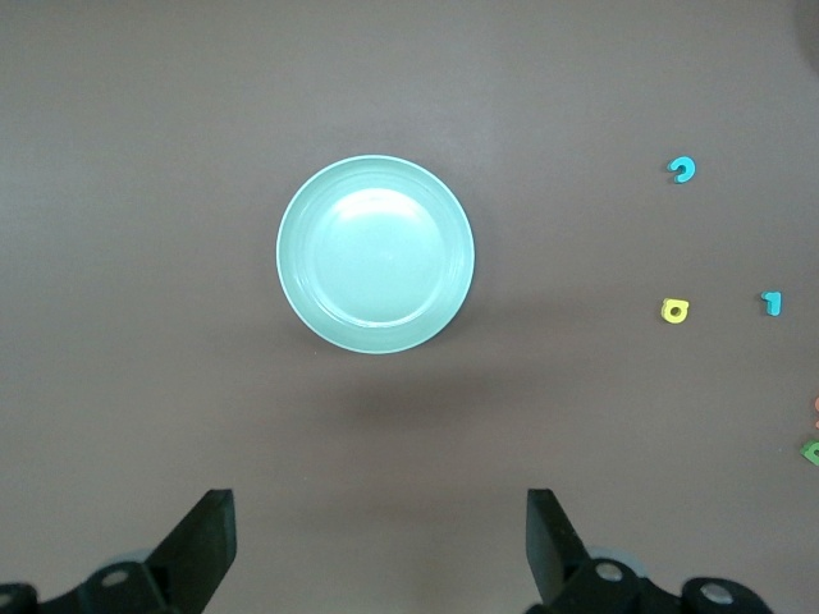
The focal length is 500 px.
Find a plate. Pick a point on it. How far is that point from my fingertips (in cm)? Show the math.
Where the fingertips would meet: pixel (382, 500), depth ≈ 16.4 cm
Plate: pixel (374, 246), depth ≈ 51.3 cm
Ahead = object depth - fingertip depth = 51.3 - 16.4 = 34.9 cm
Right of the fingertips ≈ -3.0 cm
Down from the fingertips ≈ -13.1 cm
Straight-line distance = sqrt(ahead^2 + right^2 + down^2) = sqrt(34.9^2 + (-3.0)^2 + (-13.1)^2) = 37.4 cm
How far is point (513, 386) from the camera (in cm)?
54.5
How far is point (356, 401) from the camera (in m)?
0.55
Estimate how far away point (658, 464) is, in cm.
56.0
